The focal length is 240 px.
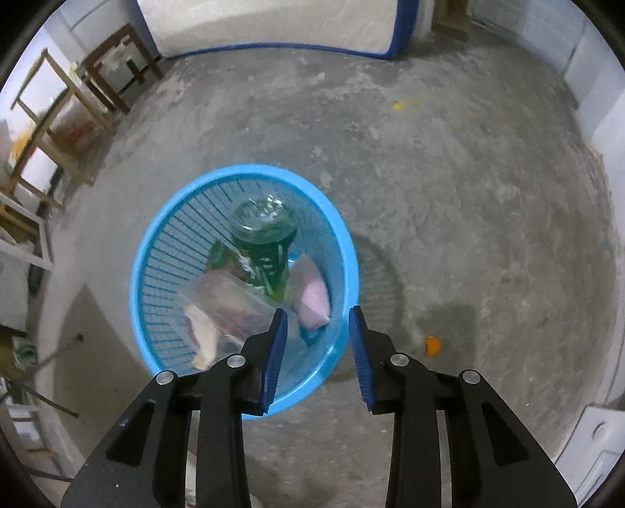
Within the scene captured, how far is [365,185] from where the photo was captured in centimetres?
42.7

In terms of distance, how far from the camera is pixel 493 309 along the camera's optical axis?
0.325 metres

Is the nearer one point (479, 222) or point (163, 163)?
point (479, 222)

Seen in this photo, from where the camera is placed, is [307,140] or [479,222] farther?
[307,140]

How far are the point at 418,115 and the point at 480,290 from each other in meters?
0.427

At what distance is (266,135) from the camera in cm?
50.8

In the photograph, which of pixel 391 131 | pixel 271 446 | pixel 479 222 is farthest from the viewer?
pixel 391 131

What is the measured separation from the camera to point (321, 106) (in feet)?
1.692

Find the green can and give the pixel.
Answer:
(264, 242)

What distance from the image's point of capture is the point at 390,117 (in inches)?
18.91

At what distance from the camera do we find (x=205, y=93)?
2.069 ft

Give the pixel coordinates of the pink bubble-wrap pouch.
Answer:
(313, 294)

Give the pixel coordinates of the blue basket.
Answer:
(156, 250)

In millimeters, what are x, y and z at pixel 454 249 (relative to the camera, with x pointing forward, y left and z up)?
(369, -235, 12)

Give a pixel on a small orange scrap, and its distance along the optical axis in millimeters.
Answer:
(433, 346), 325 millimeters

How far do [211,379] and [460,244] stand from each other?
0.421 m

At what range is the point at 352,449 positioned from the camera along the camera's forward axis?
11.57 inches

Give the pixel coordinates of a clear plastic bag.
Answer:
(231, 301)

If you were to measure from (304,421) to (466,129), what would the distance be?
71.7cm

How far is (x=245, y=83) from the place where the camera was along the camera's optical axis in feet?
1.988

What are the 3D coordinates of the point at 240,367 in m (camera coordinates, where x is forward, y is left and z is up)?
(0.074, 0.028, -0.039)

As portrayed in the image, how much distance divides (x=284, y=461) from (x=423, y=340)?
1.036 feet
